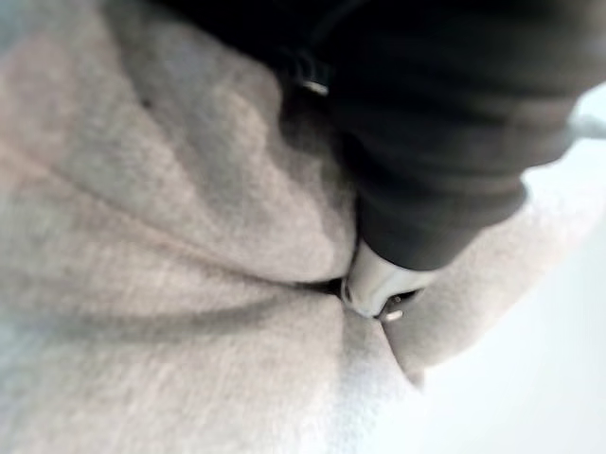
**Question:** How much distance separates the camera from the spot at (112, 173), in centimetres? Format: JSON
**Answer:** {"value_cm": 6.3}

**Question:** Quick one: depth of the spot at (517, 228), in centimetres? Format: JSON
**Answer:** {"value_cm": 10.0}

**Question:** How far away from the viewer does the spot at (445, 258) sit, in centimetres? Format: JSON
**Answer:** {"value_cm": 7.8}

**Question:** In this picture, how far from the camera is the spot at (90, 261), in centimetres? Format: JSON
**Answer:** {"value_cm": 6.3}

